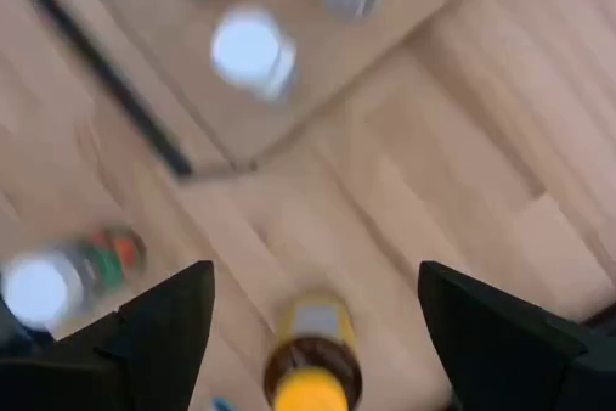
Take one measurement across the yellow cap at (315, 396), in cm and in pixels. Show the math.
Real span ≈ 4.3 cm
Edges: (276, 396), (344, 396)
Span in the image = 344 - 276 = 68 px
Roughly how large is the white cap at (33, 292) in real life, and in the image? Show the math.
Real span ≈ 5.3 cm
Edges: (7, 306), (77, 271)
Span in the image = √((77 - 7)² + (306 - 271)²) = 78 px
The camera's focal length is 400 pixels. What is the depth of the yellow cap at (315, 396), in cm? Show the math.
Depth = focal length × real span / span in the image = 400 × 4.3 / 68 = 25.3 cm
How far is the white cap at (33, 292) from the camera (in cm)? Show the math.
Depth = focal length × real span / span in the image = 400 × 5.3 / 78 = 27.2 cm
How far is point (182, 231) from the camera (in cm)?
38.3
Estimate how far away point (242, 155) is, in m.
0.323
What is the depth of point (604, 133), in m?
0.335
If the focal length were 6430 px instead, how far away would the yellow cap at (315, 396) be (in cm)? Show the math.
Depth = focal length × real span / span in the image = 6430 × 4.3 / 68 = 406.6 cm
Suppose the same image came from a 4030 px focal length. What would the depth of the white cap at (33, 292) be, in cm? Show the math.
Depth = focal length × real span / span in the image = 4030 × 5.3 / 78 = 273.8 cm
